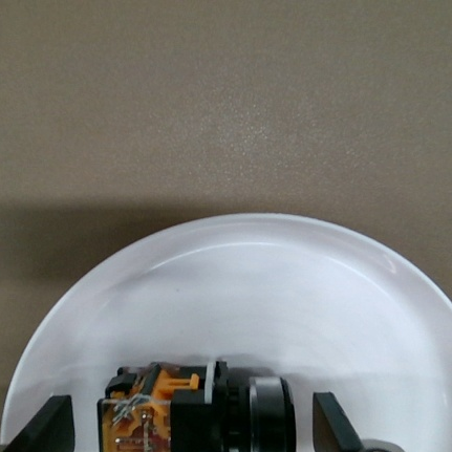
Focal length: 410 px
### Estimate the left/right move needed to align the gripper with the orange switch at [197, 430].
Right by 0.003m.

